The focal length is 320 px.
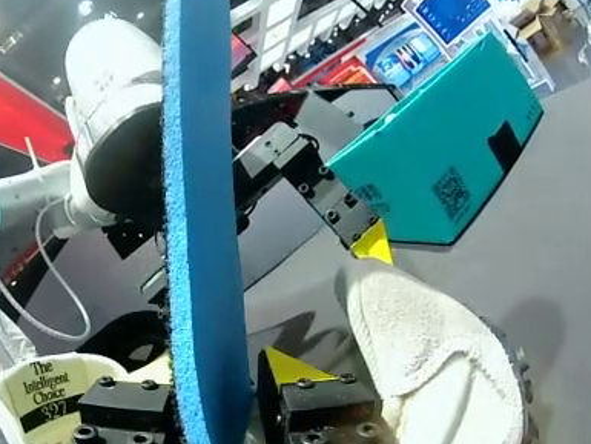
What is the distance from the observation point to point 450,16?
4964 millimetres

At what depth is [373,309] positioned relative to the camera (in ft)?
0.297

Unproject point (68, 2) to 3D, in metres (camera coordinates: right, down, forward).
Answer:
(-3.214, -3.493, 3.228)

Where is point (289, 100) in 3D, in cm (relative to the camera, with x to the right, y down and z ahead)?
(-2.2, -100.5, 258.9)

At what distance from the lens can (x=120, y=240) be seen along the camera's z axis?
2.427 metres

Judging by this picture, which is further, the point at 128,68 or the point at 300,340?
the point at 300,340

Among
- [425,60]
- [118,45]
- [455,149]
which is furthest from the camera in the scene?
[425,60]

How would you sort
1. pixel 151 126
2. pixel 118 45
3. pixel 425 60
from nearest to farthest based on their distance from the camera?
pixel 151 126 → pixel 118 45 → pixel 425 60

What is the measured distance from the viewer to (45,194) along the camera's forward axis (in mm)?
510

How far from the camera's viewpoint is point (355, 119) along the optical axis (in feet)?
8.989

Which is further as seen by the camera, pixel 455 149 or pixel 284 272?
pixel 284 272

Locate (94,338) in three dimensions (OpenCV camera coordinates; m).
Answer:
(-1.608, 0.970, 2.173)

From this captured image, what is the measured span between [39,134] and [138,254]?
4132mm

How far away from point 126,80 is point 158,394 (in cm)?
20.0

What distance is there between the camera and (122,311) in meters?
2.327

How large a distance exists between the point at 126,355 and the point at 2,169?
4427 millimetres

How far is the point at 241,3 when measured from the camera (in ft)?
17.954

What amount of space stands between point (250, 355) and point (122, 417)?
15.77 inches

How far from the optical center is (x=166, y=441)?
0.202 ft

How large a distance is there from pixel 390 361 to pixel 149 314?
2670 mm

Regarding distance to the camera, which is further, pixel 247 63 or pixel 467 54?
pixel 247 63

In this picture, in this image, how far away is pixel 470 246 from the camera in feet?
0.946

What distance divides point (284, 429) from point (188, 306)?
4.4 cm
